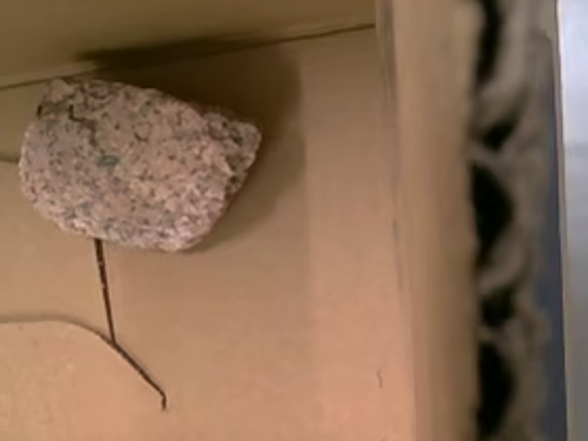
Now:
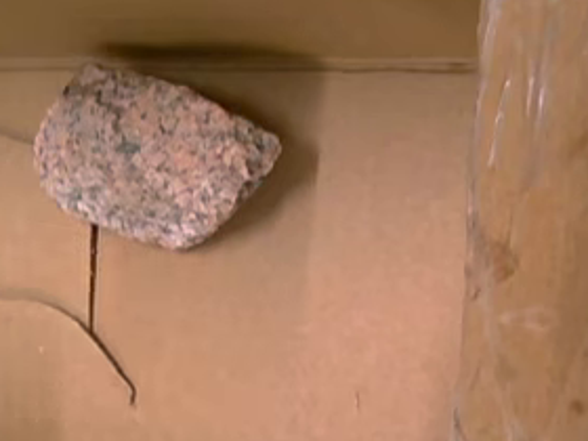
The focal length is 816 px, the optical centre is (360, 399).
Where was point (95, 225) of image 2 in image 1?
[97, 239]
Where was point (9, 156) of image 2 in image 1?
[6, 180]
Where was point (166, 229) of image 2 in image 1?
[164, 234]
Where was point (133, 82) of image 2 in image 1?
[101, 92]
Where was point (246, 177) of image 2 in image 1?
[229, 173]
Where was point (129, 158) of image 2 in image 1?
[111, 171]
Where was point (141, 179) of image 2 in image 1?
[127, 190]
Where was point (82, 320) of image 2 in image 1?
[104, 333]
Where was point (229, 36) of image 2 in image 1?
[187, 27]
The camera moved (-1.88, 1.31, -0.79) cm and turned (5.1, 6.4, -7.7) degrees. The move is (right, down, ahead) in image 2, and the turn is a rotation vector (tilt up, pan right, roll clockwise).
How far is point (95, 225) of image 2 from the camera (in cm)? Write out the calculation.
In image 1: (97, 239)
Lens distortion: small
Corrected for the turn = (97, 239) rotated by (-5.1, -6.4, 7.7) degrees = (18, 267)
Disparity in x = 18 - 95 = -77 px
Pixels from centre = 18 - 360 = -342 px
Depth = (focal length * move right - pixels from centre * move ahead) / disparity = (816 * (-1.88) - (-342) * (-0.79)) / (-77) = (-1534.08 - 270.18) / (-77) = -1804.26 / (-77) = 23.4 cm
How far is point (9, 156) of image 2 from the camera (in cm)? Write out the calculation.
In image 1: (6, 180)
Lens distortion: small
Corrected for the turn = (6, 180) rotated by (-5.1, -6.4, 7.7) degrees = (-69, 194)
Disparity in x = -69 - 9 = -78 px
Pixels from centre = -69 - 360 = -429 px
Depth = (focal length * move right - pixels from centre * move ahead) / disparity = (816 * (-1.88) - (-429) * (-0.79)) / (-78) = (-1534.08 - 338.91) / (-78) = -1872.99 / (-78) = 24.0 cm
